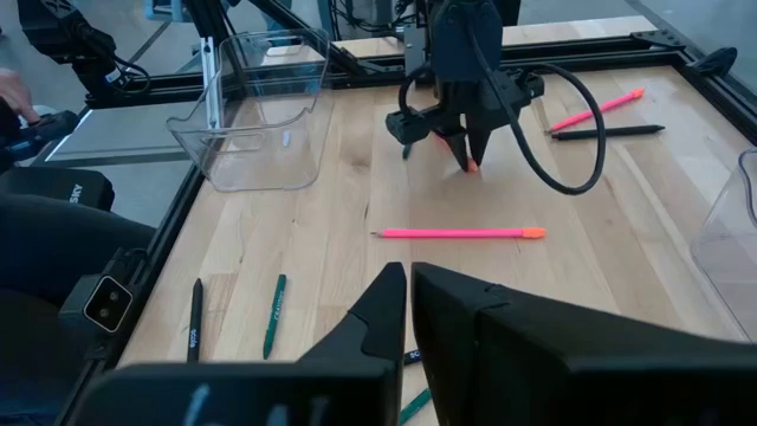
The dark green pen at (x=282, y=277) is positioned to the gripper's left.
Expressed in the hand's own frame, the displacement to the black pen at (x=195, y=317) is 192 mm to the left, 177 mm down and 227 mm forward.
